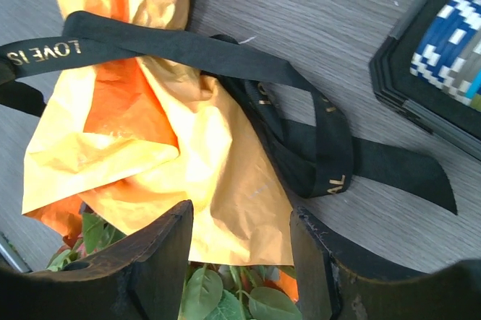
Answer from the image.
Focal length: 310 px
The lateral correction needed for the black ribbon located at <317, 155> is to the right.
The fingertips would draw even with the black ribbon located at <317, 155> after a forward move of 0.07 meters.
